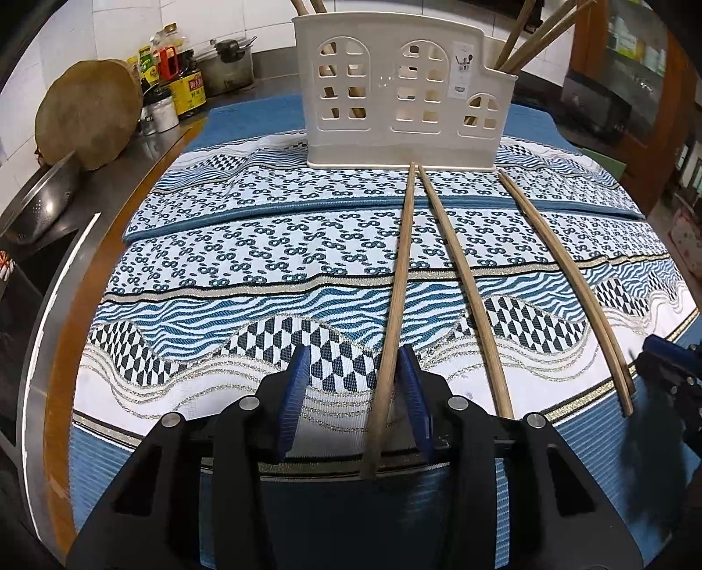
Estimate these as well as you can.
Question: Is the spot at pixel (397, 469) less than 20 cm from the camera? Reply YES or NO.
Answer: YES

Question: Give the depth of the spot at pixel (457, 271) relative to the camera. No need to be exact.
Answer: 16 cm.

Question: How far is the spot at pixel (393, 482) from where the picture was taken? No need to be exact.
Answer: Looks like 9 cm.

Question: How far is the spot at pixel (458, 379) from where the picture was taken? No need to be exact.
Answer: 12 cm or so.

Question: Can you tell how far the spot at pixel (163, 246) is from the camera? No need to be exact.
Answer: The depth is 18 cm.

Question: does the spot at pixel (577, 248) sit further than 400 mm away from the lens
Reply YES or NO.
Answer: NO

